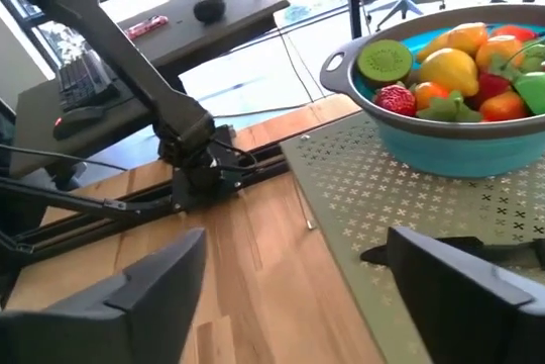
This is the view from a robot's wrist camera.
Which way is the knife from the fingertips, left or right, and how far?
6.4 inches to the right
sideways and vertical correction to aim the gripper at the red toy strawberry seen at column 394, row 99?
3.3 inches to the right / 1.0 inches up
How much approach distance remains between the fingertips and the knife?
3.3 inches
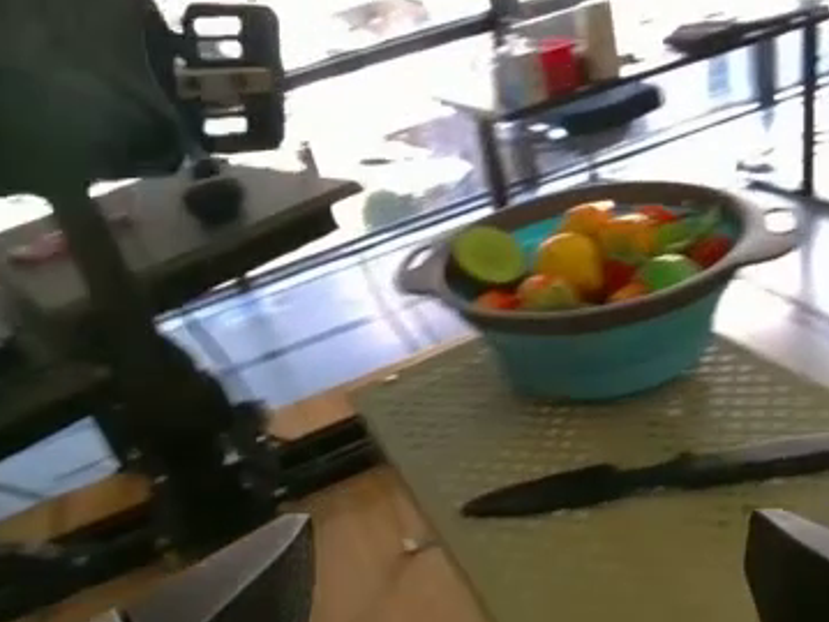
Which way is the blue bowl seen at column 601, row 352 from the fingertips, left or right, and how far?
2.2 inches to the right
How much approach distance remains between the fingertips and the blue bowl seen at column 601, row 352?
11.5 inches
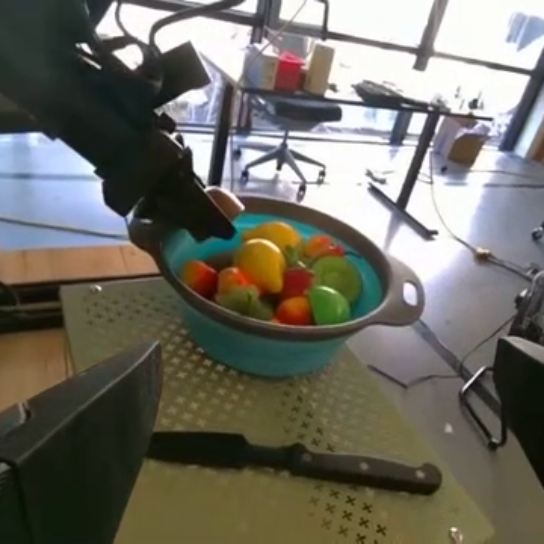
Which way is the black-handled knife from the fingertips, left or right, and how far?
2.3 inches to the left
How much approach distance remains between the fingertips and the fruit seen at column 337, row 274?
12.1 inches
